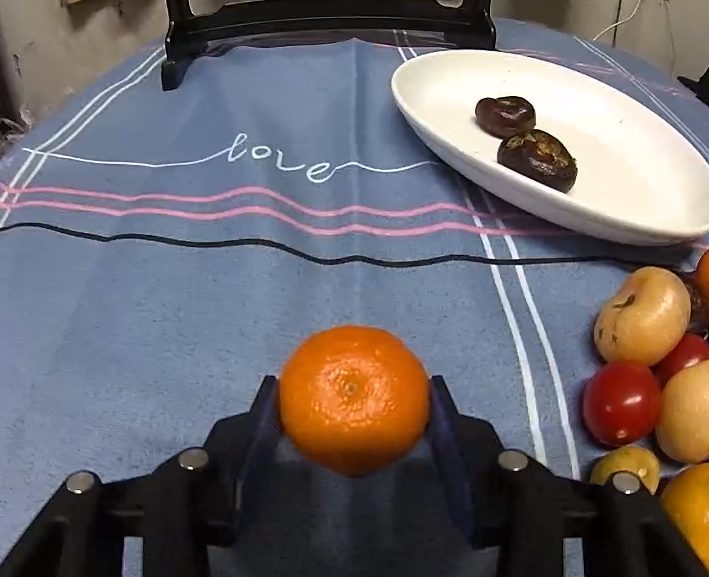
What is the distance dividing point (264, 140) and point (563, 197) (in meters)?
0.176

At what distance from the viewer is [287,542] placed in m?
0.099

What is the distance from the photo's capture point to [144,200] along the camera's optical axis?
0.194 metres

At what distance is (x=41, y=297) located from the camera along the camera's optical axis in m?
0.148

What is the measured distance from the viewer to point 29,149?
0.717ft

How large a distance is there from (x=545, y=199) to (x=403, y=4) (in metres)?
0.340

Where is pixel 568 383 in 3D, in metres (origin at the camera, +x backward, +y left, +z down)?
(-0.137, -0.085, 0.038)

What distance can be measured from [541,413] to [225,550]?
11.8 cm

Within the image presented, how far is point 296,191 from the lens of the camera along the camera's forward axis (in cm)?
20.1

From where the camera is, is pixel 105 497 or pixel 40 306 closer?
pixel 105 497

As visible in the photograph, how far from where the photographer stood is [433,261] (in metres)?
0.175

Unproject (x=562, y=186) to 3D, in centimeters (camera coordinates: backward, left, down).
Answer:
(-18.5, -11.1, -5.4)

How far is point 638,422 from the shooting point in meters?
0.104

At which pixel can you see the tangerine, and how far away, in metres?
(353, 407), 0.100 metres

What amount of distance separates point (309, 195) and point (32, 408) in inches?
6.64

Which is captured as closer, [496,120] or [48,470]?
[48,470]

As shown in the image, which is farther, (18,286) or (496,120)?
(496,120)

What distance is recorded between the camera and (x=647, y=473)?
9.0cm
